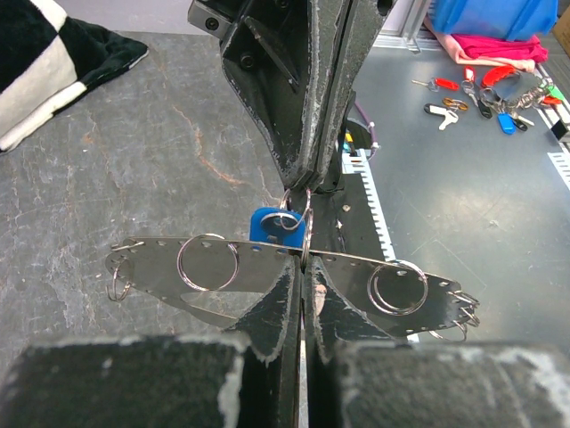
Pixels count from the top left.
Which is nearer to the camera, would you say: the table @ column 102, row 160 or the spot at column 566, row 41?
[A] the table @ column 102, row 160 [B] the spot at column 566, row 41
A
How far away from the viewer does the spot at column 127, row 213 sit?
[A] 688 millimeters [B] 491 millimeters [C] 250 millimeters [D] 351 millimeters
B
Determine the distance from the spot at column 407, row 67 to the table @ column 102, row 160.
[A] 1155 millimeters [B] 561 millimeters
B
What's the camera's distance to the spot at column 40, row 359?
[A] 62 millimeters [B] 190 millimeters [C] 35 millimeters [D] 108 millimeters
C
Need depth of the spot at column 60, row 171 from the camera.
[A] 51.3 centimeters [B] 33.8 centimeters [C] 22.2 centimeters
A
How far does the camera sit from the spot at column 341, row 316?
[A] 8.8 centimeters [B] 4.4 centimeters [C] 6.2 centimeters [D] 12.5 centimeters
A
